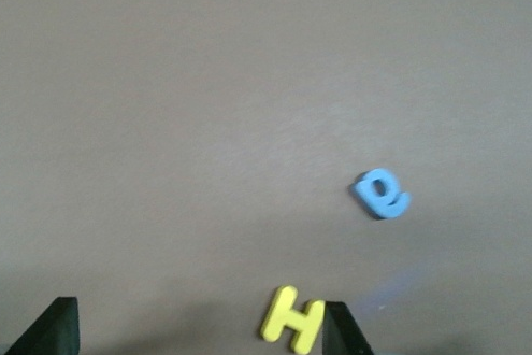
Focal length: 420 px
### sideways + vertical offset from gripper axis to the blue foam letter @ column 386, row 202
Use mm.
108 millimeters right, 30 millimeters up.

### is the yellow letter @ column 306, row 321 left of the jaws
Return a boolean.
False

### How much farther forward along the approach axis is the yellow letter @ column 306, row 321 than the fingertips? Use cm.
7 centimeters.

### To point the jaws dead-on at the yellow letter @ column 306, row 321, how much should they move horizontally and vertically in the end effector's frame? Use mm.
55 millimeters right, 34 millimeters down.

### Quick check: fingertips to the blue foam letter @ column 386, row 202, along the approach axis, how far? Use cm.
10 centimeters.

